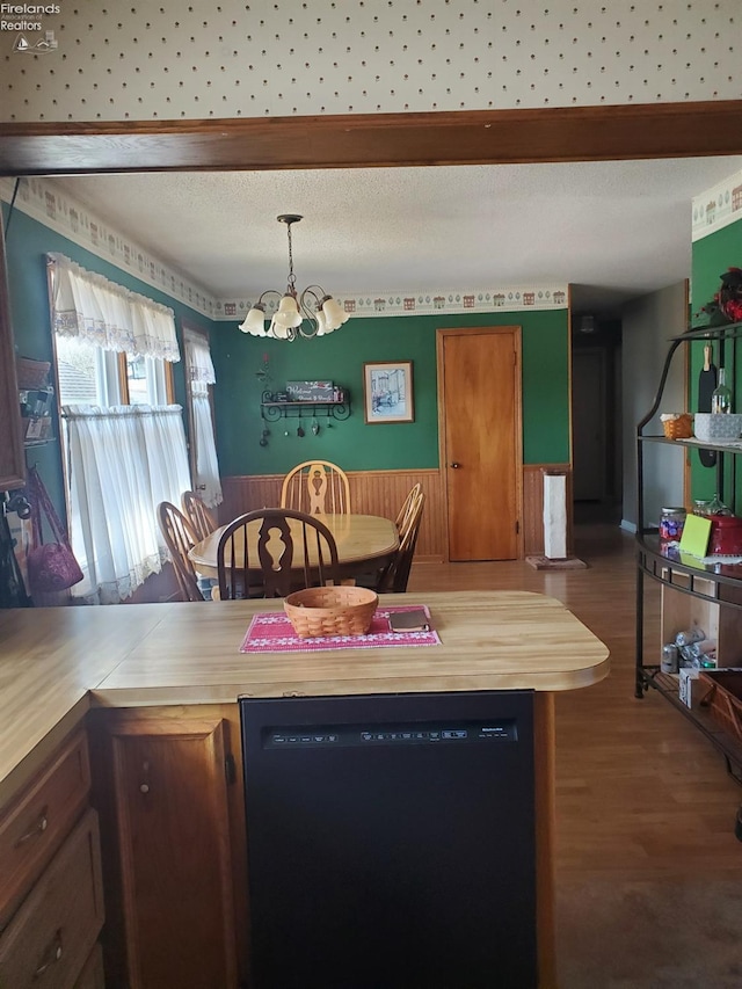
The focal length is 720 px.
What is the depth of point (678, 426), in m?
2.89
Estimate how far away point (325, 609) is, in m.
1.61
